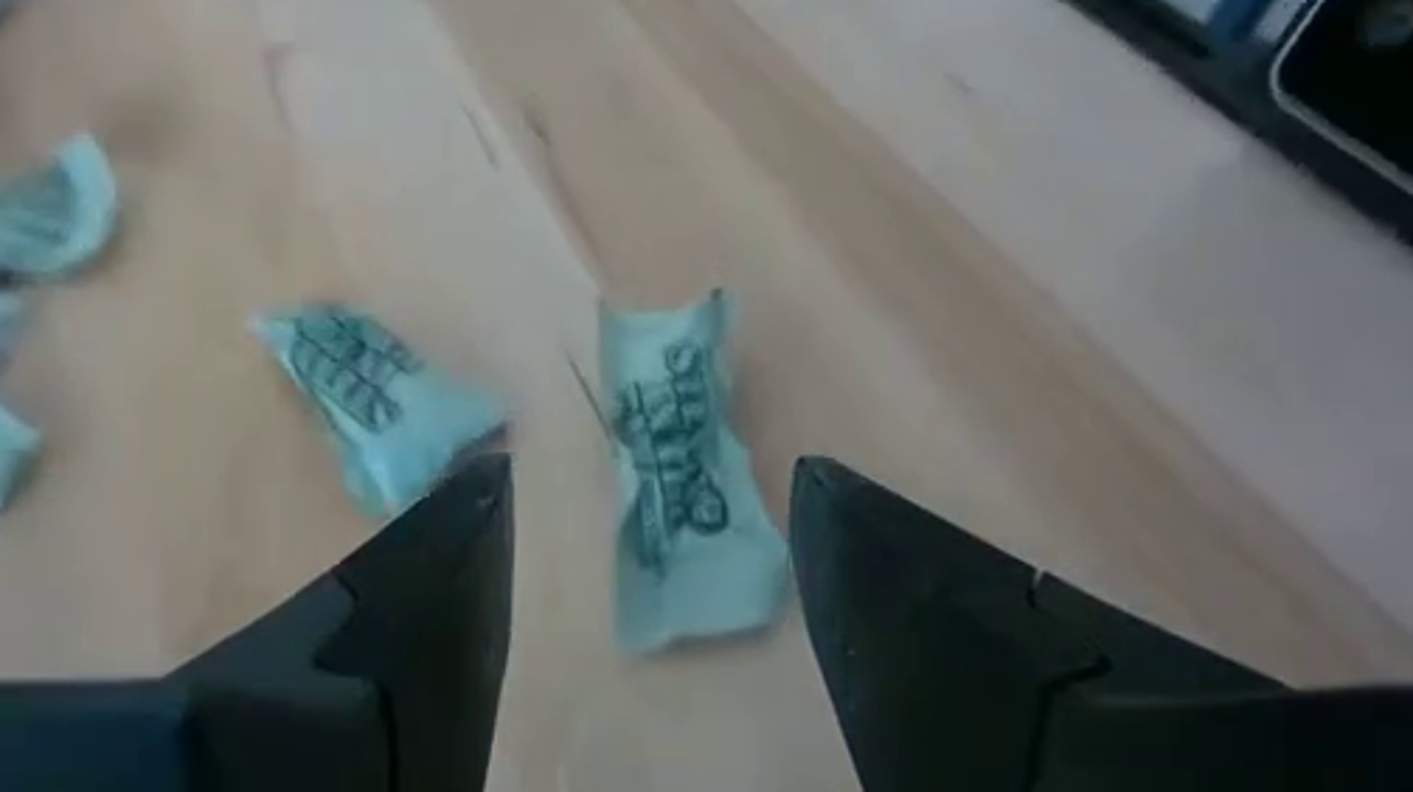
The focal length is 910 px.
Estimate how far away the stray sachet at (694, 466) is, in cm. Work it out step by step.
Real size ≈ 5.3 cm
Edge pixels: (685, 306), (705, 637)
Size in the image = √((705 - 685)² + (637 - 306)²) = 332 px
Depth = focal length · real size / size in the image = 910 · 5.3 / 332 = 14.5 cm
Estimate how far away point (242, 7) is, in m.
0.248
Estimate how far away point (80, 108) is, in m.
0.226
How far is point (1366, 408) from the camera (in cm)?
14.9
